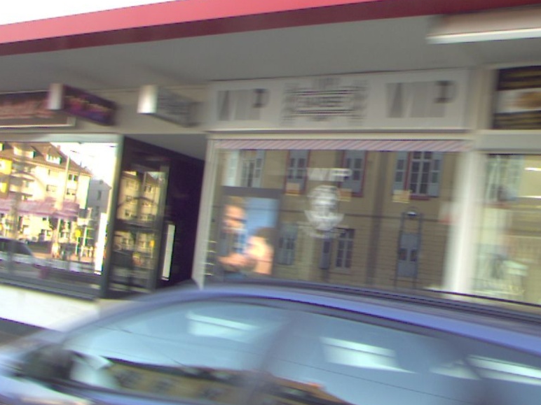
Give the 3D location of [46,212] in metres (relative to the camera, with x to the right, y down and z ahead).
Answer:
(-3.08, 0.16, 10.01)

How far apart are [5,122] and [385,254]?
7.55 m

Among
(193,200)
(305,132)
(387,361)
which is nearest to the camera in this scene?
(387,361)

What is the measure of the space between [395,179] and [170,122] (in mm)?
6531

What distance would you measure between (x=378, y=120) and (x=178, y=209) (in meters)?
8.23

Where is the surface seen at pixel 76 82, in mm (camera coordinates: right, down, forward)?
(-2433, -1436, 9319)

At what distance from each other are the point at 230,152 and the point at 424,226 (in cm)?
775

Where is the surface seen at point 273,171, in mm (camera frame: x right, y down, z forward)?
(68, -438, 10590)

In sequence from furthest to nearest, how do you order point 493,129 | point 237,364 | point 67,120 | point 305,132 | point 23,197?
1. point 23,197
2. point 67,120
3. point 305,132
4. point 493,129
5. point 237,364

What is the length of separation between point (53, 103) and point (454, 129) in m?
4.81

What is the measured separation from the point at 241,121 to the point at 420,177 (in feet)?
20.4

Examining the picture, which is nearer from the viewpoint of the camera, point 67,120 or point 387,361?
point 387,361

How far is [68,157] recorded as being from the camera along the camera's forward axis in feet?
32.6

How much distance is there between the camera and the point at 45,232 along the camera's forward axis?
39.5 ft

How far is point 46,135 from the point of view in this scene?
33.6 ft

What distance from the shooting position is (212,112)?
812 cm

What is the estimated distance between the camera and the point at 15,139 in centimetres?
1065

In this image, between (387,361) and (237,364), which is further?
(237,364)

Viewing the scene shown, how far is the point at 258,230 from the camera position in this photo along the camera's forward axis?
767cm

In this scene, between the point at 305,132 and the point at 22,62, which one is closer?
the point at 305,132

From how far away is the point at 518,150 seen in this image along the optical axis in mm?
5963

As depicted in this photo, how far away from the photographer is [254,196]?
7.75m

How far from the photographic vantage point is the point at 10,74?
9.43 m
